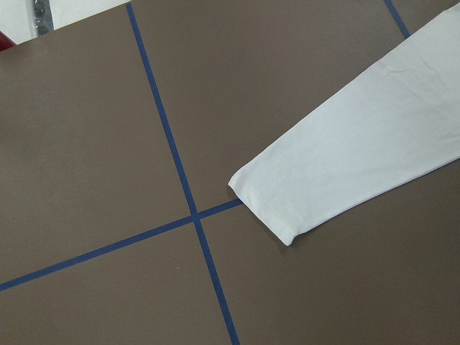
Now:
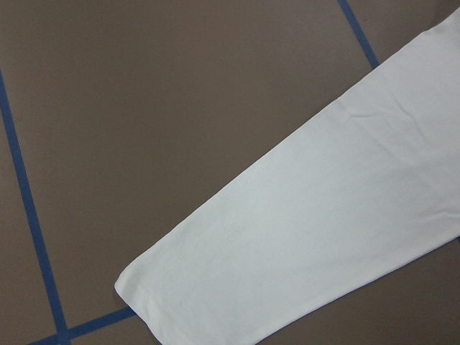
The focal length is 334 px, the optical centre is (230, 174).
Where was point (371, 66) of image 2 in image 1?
[404, 37]
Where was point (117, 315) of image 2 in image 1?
[230, 204]
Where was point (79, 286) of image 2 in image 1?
[204, 185]
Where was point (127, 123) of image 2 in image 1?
[231, 81]
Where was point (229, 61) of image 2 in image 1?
[300, 37]
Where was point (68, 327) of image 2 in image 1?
[198, 211]
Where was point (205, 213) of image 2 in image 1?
[286, 138]
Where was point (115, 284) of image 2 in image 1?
[228, 183]
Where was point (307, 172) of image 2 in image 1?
[358, 111]
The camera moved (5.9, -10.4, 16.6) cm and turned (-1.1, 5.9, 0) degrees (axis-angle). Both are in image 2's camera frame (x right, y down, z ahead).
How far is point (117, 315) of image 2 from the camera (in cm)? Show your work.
In image 1: (230, 204)
Lens distortion: small
Corrected for the turn = (230, 204) rotated by (1.1, -5.9, 0) degrees = (196, 198)
Disparity in y = 198 − 315 = -117 px
Pixels from centre = 198 − 174 = 24 px
Depth = (focal length × move down − pixels from centre × move ahead) ÷ disparity = (334 × (-10.4) − 24 × 16.6) ÷ (-117) = (-3473.6 − 398.4) ÷ (-117) = -3872 ÷ (-117) = 33.1 cm
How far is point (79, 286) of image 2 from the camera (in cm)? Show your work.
In image 1: (204, 185)
Lens distortion: small
Corrected for the turn = (204, 185) rotated by (1.1, -5.9, 0) degrees = (169, 179)
Disparity in y = 179 − 286 = -107 px
Pixels from centre = 179 − 174 = 5 px
Depth = (focal length × move down − pixels from centre × move ahead) ÷ disparity = (334 × (-10.4) − 5 × 16.6) ÷ (-107) = (-3473.6 − 83) ÷ (-107) = -3556.6 ÷ (-107) = 33.2 cm
